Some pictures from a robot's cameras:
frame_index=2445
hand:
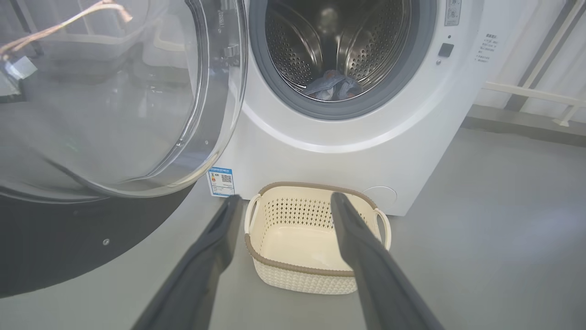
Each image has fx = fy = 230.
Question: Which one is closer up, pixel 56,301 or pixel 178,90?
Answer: Pixel 178,90.

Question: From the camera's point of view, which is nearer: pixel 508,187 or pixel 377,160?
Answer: Pixel 377,160.

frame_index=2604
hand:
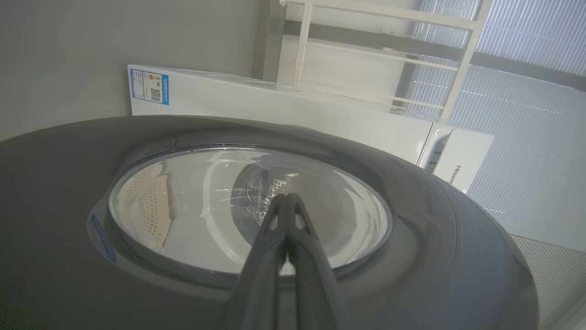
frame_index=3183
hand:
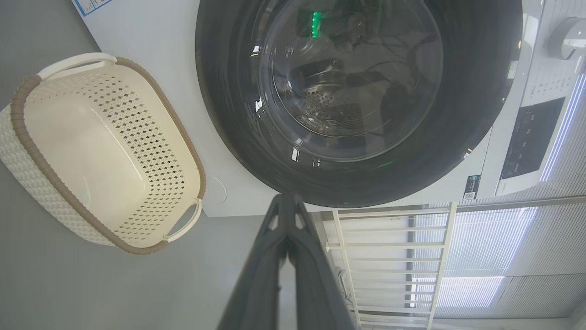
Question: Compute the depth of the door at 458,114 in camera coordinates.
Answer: ~333 mm.

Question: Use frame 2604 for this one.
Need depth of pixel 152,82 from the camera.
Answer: ~489 mm.

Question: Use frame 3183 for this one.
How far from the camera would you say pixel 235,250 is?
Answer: ~763 mm.

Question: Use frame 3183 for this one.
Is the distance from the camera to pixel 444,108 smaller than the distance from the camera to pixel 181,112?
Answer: Yes.

